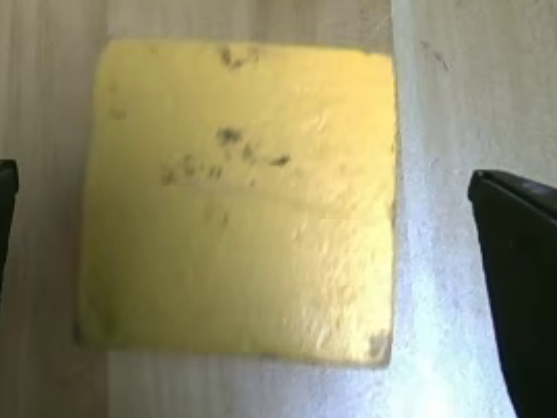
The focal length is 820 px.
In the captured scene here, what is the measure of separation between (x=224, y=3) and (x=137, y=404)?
114 millimetres

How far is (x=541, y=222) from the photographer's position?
0.354 feet

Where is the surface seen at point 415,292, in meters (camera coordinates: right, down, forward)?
(0.036, 0.022, 0.225)

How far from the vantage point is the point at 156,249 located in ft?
0.342

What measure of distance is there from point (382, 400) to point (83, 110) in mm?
112

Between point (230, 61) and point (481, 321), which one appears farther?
point (481, 321)

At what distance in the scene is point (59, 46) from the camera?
0.227 meters

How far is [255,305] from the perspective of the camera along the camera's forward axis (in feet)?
0.342

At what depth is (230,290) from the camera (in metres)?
0.104

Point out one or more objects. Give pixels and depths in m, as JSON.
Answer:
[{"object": "yellow block", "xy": [247, 199], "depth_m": 0.106}]

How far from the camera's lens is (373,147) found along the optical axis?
107 mm

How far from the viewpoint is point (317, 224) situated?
0.106 metres

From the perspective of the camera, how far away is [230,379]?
21.7cm

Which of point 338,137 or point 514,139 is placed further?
point 514,139

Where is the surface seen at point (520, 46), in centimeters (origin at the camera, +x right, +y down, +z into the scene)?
(6.8, -4.6, 23.8)

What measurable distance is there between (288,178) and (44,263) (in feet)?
0.428

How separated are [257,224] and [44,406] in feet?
0.432
